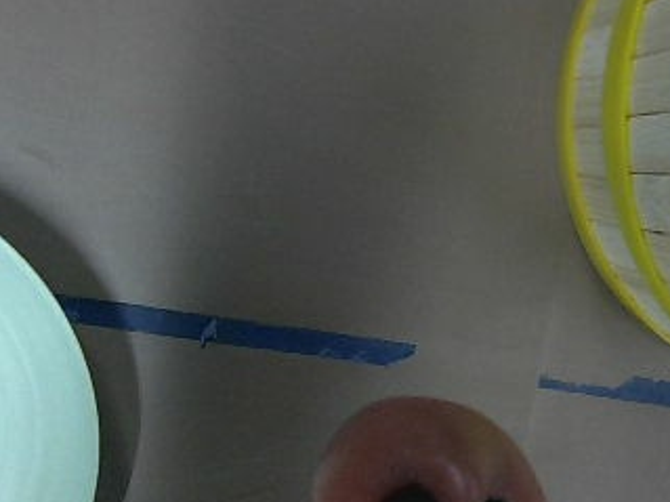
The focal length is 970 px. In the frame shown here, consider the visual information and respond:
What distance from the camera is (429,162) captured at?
1.235 feet

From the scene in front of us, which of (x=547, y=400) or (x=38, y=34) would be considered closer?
(x=38, y=34)

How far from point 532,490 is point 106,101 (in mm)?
250

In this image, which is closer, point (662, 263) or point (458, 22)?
point (662, 263)

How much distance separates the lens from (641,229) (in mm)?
305

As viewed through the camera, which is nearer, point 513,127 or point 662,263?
point 662,263

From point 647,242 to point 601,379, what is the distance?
0.104 m

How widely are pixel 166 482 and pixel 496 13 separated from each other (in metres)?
0.222

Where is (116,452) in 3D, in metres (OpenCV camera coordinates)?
(-0.084, 0.078, 0.382)

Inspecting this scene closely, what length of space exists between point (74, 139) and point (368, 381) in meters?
0.145

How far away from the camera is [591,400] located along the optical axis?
39.2cm

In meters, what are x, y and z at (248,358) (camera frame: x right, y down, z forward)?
(-0.033, 0.041, 0.381)

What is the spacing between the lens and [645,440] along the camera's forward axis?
396 mm

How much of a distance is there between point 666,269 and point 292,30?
164mm

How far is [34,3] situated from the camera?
361mm

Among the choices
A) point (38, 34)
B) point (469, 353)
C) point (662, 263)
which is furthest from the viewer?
point (469, 353)

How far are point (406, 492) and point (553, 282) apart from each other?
0.237 m

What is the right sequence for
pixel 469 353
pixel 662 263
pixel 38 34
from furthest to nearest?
1. pixel 469 353
2. pixel 38 34
3. pixel 662 263

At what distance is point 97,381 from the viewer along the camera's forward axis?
37.8cm

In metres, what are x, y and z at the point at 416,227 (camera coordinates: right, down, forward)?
(0.032, -0.009, 0.379)

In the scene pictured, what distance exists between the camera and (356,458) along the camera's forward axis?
0.543ft

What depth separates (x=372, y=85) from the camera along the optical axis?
372 millimetres

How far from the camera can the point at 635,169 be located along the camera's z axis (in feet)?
0.976
